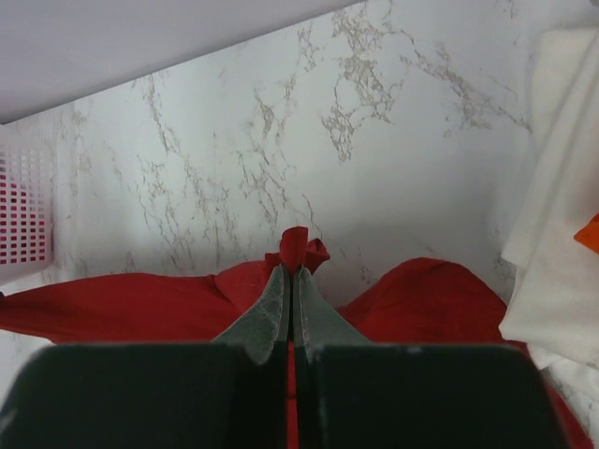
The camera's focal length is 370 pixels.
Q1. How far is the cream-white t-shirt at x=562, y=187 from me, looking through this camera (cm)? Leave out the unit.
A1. 19.3

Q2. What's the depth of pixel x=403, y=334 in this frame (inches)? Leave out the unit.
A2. 11.3

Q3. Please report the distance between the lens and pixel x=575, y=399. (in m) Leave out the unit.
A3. 0.243

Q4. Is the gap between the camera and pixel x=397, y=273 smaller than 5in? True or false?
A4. False

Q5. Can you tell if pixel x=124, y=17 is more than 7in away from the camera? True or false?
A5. True

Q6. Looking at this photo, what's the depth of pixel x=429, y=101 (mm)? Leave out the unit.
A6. 288

